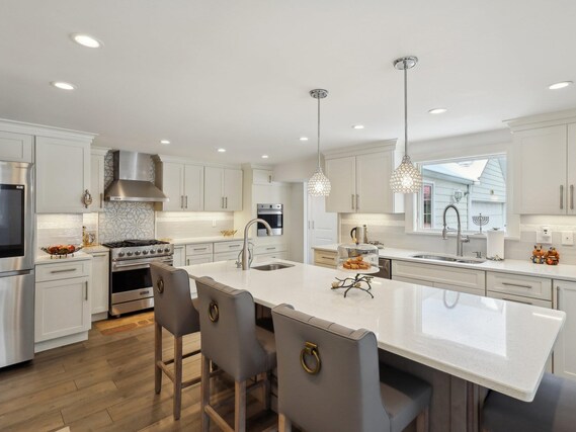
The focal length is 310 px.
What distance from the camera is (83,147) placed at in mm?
3692

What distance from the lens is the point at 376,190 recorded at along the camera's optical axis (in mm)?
3978

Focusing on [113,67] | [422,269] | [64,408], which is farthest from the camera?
[422,269]

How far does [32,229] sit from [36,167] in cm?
82

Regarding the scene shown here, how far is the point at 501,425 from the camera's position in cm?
115

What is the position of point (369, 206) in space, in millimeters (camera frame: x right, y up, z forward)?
(1079, 121, 4035)

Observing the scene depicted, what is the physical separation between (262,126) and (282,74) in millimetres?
1297

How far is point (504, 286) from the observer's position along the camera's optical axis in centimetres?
269

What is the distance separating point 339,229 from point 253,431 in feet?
10.1

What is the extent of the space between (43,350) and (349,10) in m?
4.09

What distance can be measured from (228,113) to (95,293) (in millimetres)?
2972

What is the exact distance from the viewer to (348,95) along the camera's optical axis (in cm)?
238

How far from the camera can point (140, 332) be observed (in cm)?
376

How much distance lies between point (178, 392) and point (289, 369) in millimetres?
1303

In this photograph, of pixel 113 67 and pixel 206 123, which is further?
pixel 206 123

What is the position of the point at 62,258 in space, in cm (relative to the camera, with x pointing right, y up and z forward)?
(-236, -44, 336)

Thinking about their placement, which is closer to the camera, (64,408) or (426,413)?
(426,413)

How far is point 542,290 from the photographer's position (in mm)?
2496

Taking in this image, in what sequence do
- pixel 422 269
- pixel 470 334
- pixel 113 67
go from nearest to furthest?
pixel 470 334 → pixel 113 67 → pixel 422 269

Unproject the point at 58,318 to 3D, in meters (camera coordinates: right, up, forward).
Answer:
(-2.36, -1.05, 3.31)

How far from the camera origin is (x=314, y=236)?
237 inches

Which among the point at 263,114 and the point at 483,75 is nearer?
the point at 483,75

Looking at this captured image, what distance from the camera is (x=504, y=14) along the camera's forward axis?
138 centimetres
